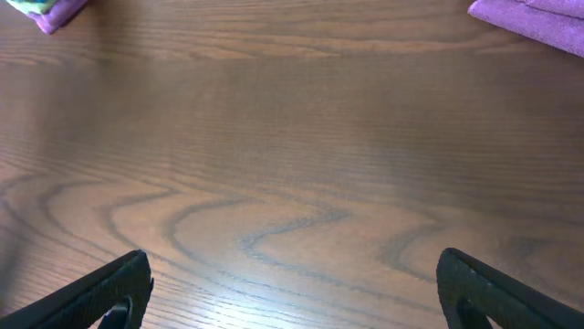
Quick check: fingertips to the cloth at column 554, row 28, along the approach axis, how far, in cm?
22.1 centimeters.
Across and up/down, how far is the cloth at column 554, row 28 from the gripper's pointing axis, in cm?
Right 23.7 centimeters, up 7.1 centimeters.
